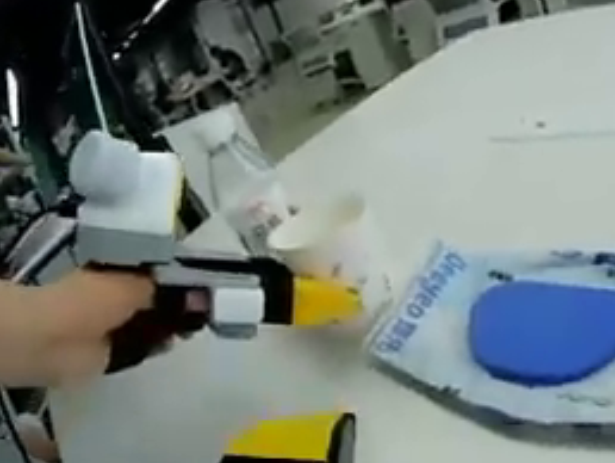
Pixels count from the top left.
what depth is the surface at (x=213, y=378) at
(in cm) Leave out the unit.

42.7

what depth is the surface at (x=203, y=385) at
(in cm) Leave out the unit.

42.7

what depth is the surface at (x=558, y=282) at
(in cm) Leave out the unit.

28.4

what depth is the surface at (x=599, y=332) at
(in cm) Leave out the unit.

22.8

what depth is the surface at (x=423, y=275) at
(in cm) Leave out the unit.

34.3

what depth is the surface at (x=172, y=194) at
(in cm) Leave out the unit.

29.6

